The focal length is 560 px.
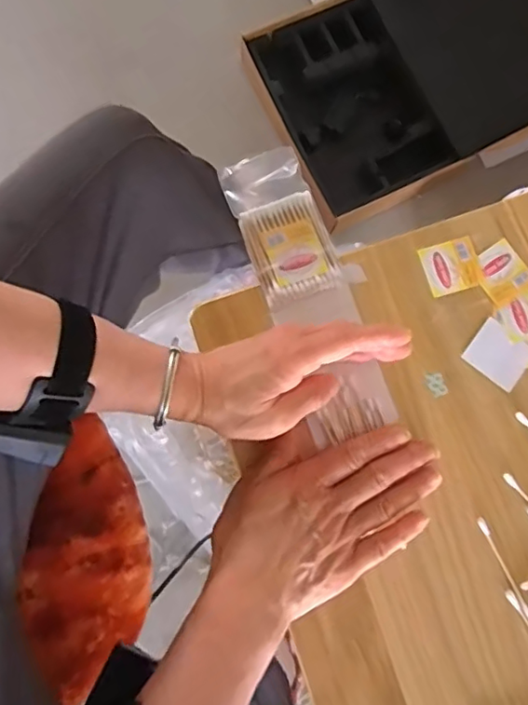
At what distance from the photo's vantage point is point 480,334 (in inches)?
17.20

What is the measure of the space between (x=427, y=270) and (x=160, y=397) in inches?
8.98

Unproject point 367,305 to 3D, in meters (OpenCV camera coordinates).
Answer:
(0.082, -0.041, 0.441)

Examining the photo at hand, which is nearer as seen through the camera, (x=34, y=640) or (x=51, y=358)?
(x=51, y=358)

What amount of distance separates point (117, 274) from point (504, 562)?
0.385 m

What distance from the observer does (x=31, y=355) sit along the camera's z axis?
0.315 m

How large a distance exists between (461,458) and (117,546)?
0.286 metres

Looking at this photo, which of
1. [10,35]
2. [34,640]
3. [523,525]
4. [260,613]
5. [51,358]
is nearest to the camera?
[51,358]

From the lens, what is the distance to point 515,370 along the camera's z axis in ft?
1.426

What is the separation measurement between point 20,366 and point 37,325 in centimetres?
2.4

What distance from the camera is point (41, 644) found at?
1.592 feet

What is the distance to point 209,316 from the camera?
1.405ft

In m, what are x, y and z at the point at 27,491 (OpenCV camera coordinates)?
(-0.185, 0.104, 0.467)

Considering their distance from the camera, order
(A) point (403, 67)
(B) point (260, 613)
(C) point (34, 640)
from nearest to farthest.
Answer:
(B) point (260, 613) < (C) point (34, 640) < (A) point (403, 67)

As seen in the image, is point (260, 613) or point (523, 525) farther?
point (523, 525)

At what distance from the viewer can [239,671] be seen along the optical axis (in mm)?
345

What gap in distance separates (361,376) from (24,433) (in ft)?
0.777

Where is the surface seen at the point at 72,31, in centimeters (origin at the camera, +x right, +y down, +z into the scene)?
(-56.3, -94.9, 154.4)

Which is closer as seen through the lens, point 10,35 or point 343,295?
point 343,295

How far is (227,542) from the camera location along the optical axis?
381mm

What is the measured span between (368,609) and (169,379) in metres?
0.216

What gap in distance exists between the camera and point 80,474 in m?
0.498

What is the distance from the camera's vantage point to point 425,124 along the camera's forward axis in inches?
38.82
